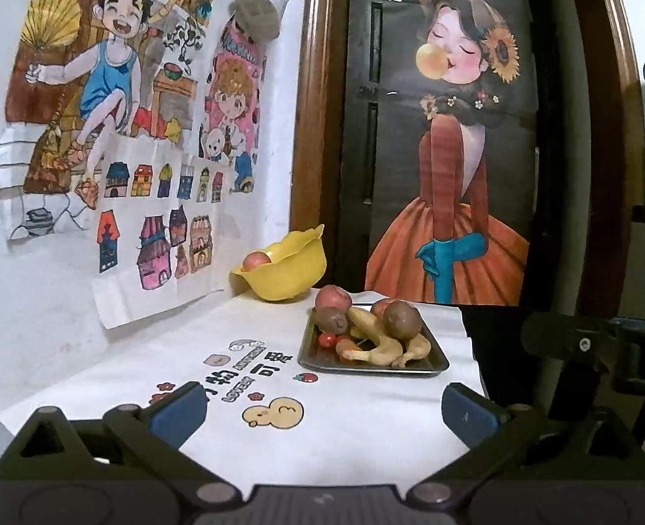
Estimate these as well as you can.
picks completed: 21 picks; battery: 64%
Is the metal tray at (436, 364) more in the foreground than the surface at (381, 56)?
Yes.

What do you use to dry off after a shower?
A towel

Find the depth of the surface at (359, 140). Measure in centimeters. Number only.
110.9

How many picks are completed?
21 picks have been completed.

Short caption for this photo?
Fruit on a table beneath colorful drawings

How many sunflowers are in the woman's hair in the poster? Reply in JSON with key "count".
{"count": 1}

The surface at (330, 247) is less than 180 cm from camera, true?
Yes.

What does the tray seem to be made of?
It seems to be made of dark, shiny metal.

